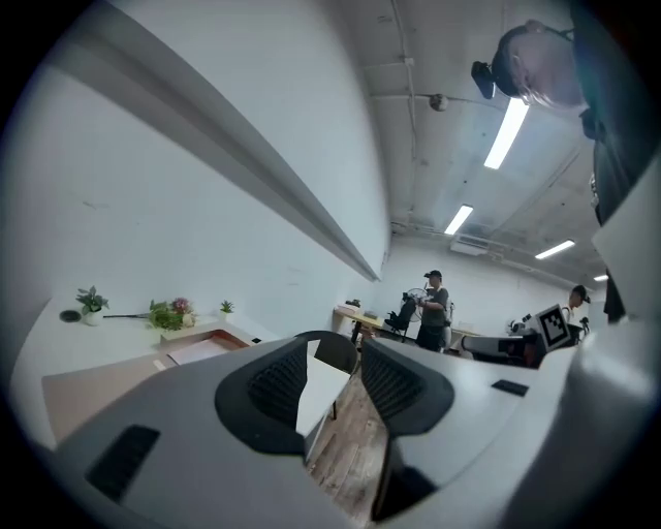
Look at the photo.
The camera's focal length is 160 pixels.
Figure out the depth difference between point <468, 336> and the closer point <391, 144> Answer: 1.12 m
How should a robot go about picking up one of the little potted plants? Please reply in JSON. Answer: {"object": "small potted plant", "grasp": "hold the pot by its sides, not the leaves", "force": "gentle but firm", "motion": "lift slowly and keep it upright"}
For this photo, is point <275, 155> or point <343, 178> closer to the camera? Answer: point <275, 155>
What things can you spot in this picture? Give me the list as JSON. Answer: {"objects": ["potted plants", "desks", "black chairs", "ceiling lights", "people", "caps", "black-and-white square marker"]}
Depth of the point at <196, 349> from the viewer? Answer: 0.32 m
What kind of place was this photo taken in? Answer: It looks like an indoor office or workshop space with white walls and a wood-look floor.
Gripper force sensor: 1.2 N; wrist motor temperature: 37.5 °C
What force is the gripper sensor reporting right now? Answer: The gripper force sensor reads 1.2 N.
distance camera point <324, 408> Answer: 0.30 m
